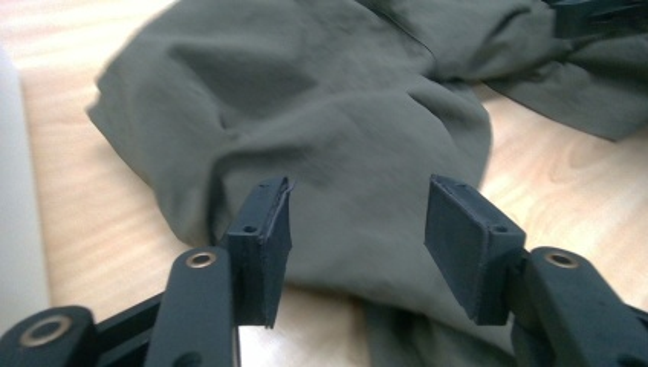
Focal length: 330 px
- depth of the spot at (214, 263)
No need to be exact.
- 7 centimeters.
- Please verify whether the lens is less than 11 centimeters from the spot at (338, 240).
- Nope.
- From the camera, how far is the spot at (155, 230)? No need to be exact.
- 19 centimeters.
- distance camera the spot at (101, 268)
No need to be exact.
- 17 centimeters.
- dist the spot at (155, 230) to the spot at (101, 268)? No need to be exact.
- 3 centimeters.
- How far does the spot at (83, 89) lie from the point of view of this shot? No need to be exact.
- 26 centimeters.
